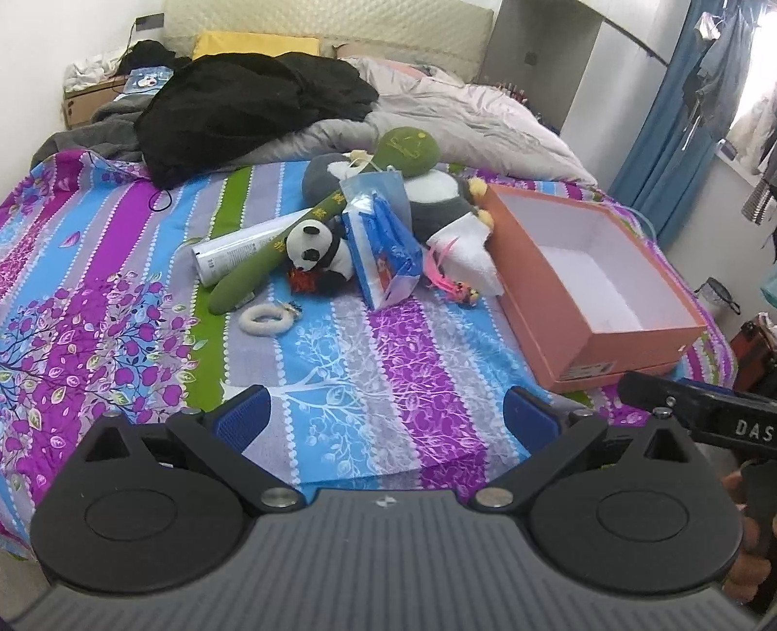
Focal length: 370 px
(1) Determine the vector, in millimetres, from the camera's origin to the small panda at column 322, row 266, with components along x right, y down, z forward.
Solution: (-85, -50, 462)
